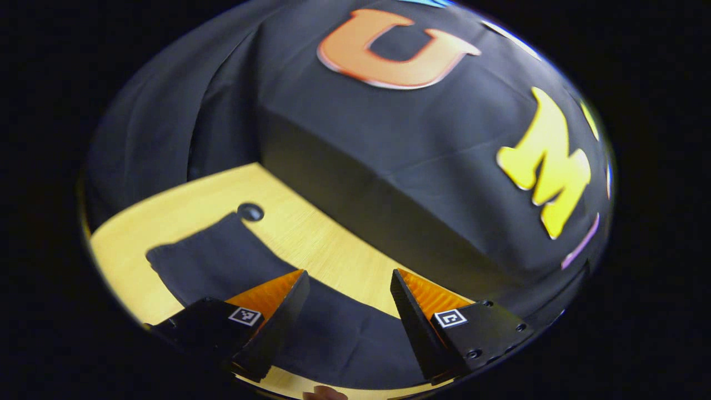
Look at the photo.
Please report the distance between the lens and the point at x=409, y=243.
~17.5 in

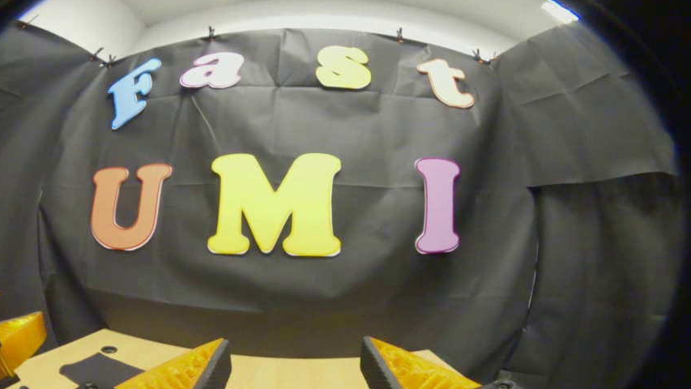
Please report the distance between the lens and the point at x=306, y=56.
~34.0 in

